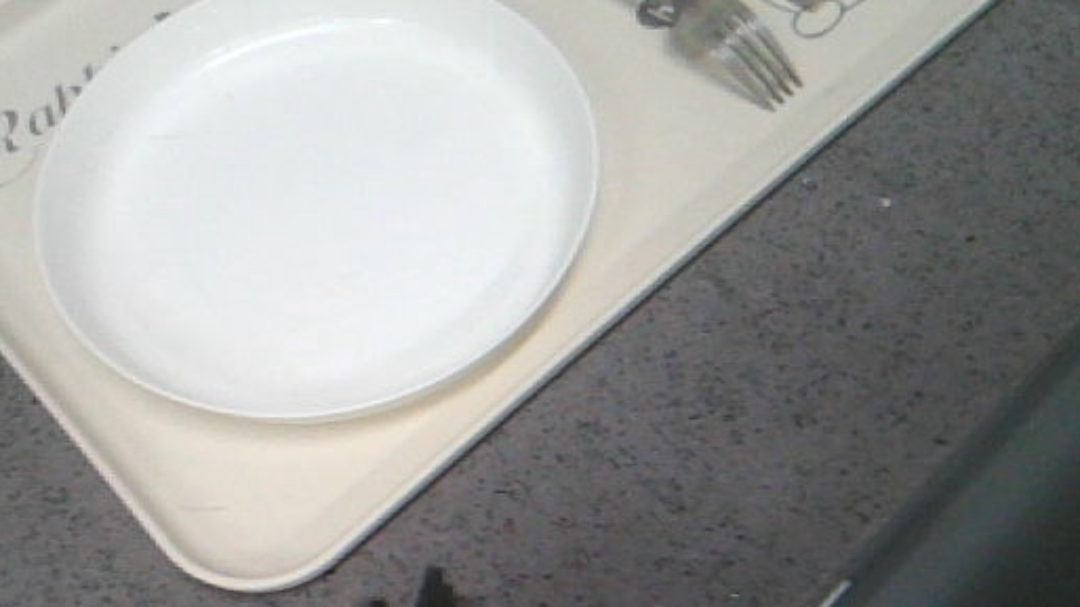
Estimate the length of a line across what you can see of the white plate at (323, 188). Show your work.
True size ≈ 18.2 cm
Opposite edges: (36, 199), (592, 199)
Size in pixels = 592 − 36 = 556 px
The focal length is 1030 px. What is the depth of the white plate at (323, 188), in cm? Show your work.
Distance = focal length × true size / size in pixels = 1030 × 18.2 / 556 = 33.7 cm
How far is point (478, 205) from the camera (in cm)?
34.2
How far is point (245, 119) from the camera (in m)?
0.37
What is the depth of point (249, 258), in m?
0.34
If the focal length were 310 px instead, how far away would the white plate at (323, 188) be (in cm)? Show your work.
Distance = focal length × true size / size in pixels = 310 × 18.2 / 556 = 10.1 cm
